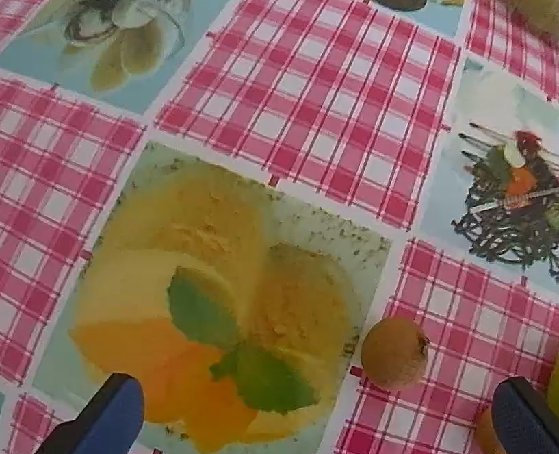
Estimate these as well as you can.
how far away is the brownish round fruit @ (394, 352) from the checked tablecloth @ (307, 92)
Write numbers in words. twelve centimetres
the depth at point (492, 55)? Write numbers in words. twenty-one centimetres
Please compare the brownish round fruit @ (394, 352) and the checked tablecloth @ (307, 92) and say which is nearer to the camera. the brownish round fruit
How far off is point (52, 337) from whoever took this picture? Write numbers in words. fifteen centimetres
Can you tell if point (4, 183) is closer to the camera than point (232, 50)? yes
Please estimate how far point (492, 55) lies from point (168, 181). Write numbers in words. twenty centimetres
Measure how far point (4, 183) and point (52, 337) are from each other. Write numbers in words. eight centimetres
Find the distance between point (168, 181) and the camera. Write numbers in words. seventeen centimetres
